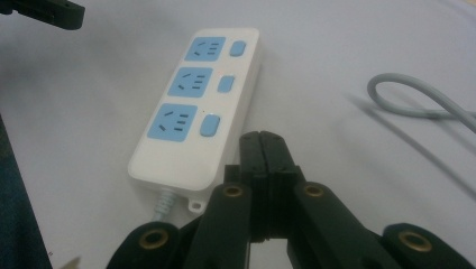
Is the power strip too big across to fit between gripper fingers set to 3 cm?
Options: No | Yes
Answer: Yes
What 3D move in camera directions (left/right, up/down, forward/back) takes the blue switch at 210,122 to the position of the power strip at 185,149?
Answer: 2 cm to the left; 2 cm down; 1 cm back
